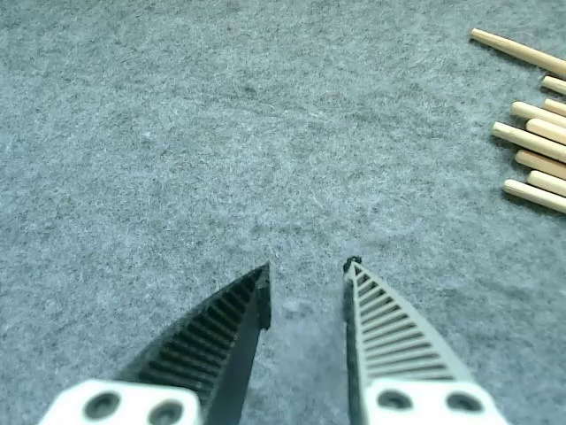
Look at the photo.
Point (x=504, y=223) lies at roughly 16.0 cm from the camera.
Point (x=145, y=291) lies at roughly 18.0 cm from the camera.
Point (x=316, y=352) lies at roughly 15.5 cm from the camera.
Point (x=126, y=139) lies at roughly 21.8 cm from the camera.
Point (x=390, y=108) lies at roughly 19.1 cm from the camera.
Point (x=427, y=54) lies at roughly 19.9 cm from the camera.
